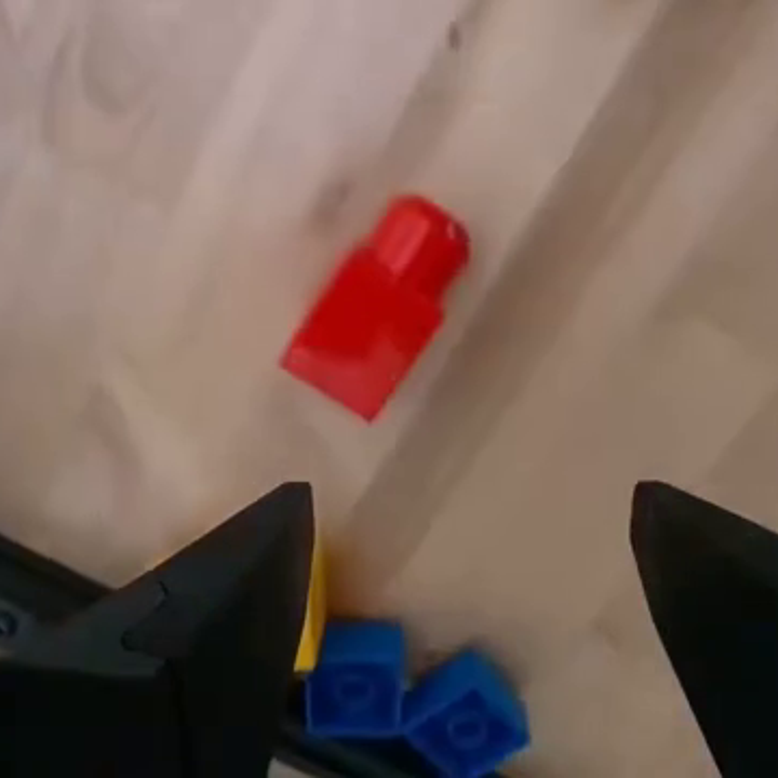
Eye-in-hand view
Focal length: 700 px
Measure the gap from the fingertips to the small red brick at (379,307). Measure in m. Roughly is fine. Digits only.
0.09
